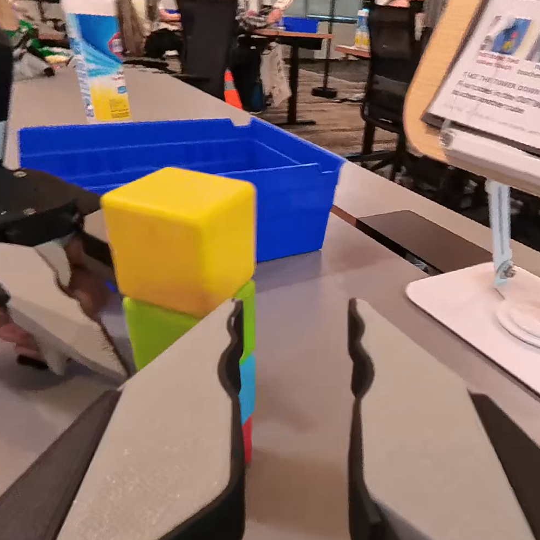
* **pixel (92, 128)-pixel (89, 5) closer to camera:** pixel (92, 128)
* **pixel (7, 460)-pixel (422, 88) closer to camera:** pixel (7, 460)
* **pixel (511, 385)-pixel (45, 88) closer to camera:** pixel (511, 385)
